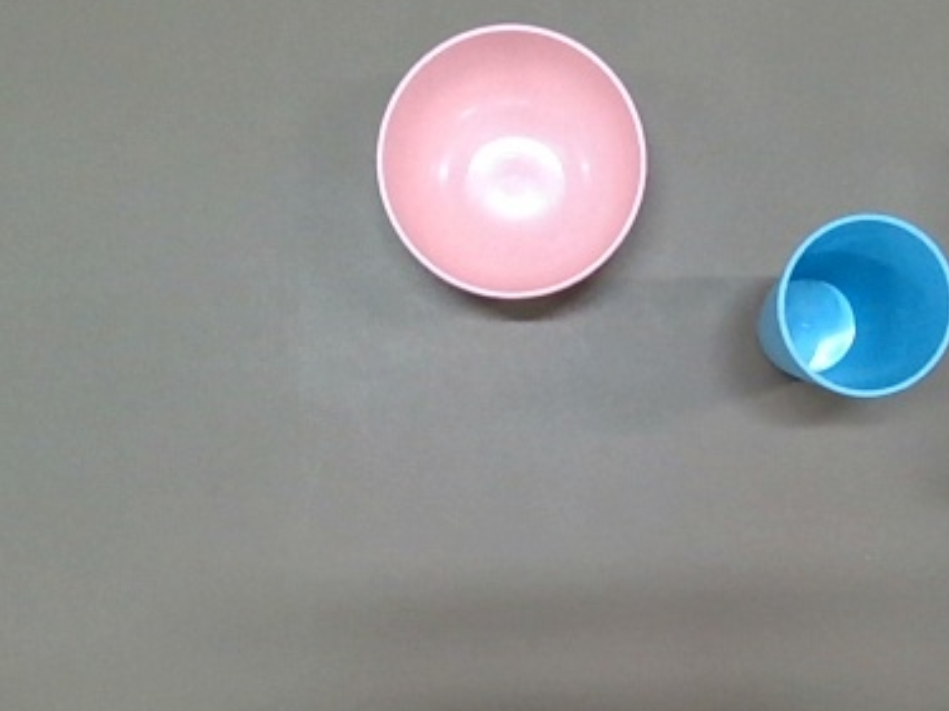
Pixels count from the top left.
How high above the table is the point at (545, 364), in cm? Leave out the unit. 0.0
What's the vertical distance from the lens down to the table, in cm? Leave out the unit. 55.6
